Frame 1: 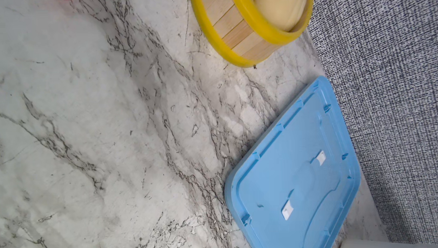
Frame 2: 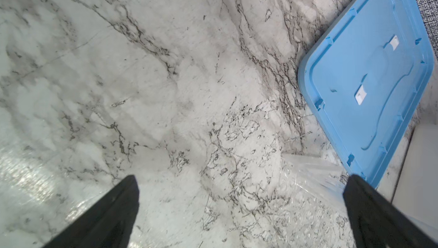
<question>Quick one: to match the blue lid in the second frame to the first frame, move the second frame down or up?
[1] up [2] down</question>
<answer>2</answer>
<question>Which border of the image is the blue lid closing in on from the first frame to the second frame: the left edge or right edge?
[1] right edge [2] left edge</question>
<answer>1</answer>
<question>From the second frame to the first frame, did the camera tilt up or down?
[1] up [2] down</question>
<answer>1</answer>
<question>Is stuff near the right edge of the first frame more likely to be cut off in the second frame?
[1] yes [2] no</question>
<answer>1</answer>
